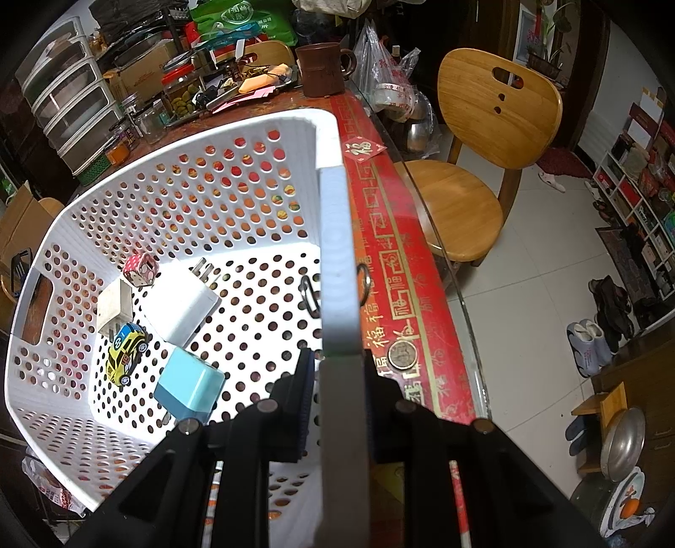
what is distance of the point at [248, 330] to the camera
Looks like 20.7 centimetres.
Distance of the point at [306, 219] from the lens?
It's about 21.7 centimetres away.
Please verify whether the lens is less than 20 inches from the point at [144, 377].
Yes
